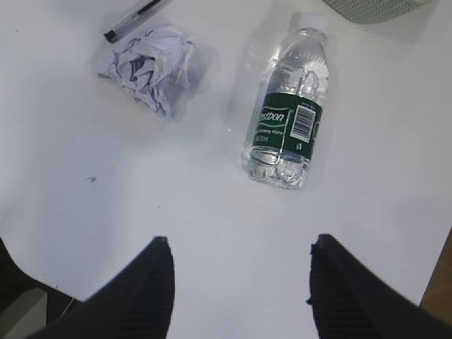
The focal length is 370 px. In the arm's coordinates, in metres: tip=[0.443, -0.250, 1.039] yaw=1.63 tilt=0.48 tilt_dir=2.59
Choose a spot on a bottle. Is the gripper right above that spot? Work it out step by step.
Bottle: at (288, 114)
Where the gripper would land: (160, 185)
Offset right in the picture ~ 0.112 m
Offset up in the picture ~ 0.067 m
Picture right, in the arm's axes = (cos(yaw), sin(yaw)) = (cos(1.63), sin(1.63)) = (-0.059, 0.998)
Picture up, in the arm's axes = (-sin(yaw), cos(yaw)) = (-0.998, -0.059)
Move = offset right * picture right + offset up * picture up = 0.112 * (-0.059, 0.998) + 0.067 * (-0.998, -0.059) = (-0.073, 0.108) m
New position = tip + move = (0.443, -0.250) + (-0.073, 0.108) = (0.370, -0.142) m
Distance to move = sqrt((-0.073)**2 + 0.108**2) = 0.130 m
Lined up (within 0.02 m)? 0.130 >= 0.02, so no
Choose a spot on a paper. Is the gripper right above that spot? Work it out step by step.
Paper: at (148, 65)
Where the gripper would land: (160, 185)
Offset right in the picture ~ -0.013 m
Offset up in the picture ~ 0.105 m
Picture right, in the arm's axes = (cos(yaw), sin(yaw)) = (cos(1.63), sin(1.63)) = (-0.059, 0.998)
Picture up, in the arm's axes = (-sin(yaw), cos(yaw)) = (-0.998, -0.059)
Move = offset right * picture right + offset up * picture up = -0.013 * (-0.059, 0.998) + 0.105 * (-0.998, -0.059) = (-0.104, -0.019) m
New position = tip + move = (0.443, -0.250) + (-0.104, -0.019) = (0.339, -0.269) m
Distance to move = sqrt((-0.104)**2 + (-0.019)**2) = 0.106 m
Lined up (within 0.02 m)? 0.106 >= 0.02, so no
